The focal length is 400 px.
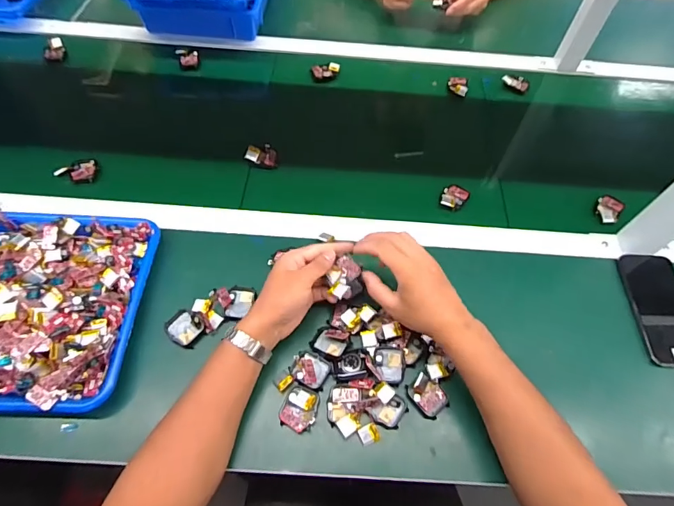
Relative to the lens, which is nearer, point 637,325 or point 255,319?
point 255,319

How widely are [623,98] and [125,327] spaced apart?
0.97 metres

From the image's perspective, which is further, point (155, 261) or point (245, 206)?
point (245, 206)

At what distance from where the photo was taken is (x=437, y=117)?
3.918 ft

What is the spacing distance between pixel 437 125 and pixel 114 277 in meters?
1.00

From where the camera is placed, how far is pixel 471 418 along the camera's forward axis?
45.0cm

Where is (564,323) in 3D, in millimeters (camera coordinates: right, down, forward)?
(319, 99, 549)

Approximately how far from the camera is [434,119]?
1.20 meters

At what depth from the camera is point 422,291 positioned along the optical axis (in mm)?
414

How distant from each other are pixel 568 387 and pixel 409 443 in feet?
0.82

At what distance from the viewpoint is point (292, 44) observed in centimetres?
82.5

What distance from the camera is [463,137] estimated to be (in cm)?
119.2

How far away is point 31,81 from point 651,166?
2078mm

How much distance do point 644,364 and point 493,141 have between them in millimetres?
808

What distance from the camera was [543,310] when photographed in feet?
1.85

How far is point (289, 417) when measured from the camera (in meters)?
0.45

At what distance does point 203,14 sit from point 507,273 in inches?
27.42

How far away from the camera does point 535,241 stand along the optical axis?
570 mm

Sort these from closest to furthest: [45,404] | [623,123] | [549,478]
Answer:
[549,478] → [45,404] → [623,123]

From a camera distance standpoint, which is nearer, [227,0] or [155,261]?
[155,261]

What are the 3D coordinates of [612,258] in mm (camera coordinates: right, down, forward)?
(388, 8, 551)

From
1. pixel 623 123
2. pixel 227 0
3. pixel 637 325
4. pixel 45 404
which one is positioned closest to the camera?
pixel 45 404

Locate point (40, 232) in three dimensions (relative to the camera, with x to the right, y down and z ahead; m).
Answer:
(-0.377, -0.026, 0.525)
